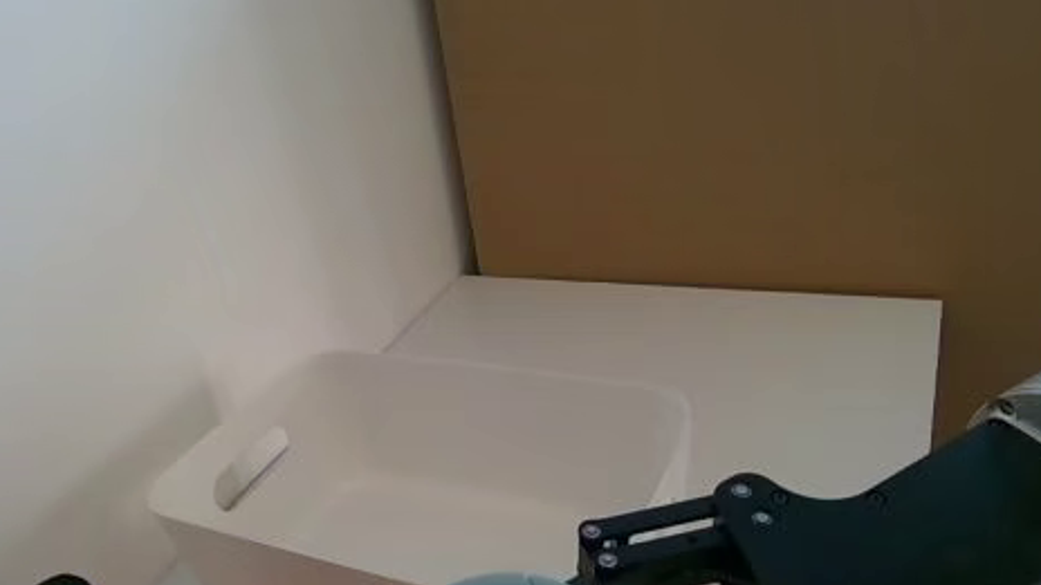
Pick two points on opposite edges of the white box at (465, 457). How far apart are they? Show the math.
True span ≈ 30.1 cm
Edge pixels: (187, 564), (648, 388)
Apparent span = √((648 - 187)² + (564 - 388)²) = 493 px
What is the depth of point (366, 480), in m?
0.691
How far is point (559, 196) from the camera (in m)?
0.898
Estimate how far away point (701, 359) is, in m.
0.777
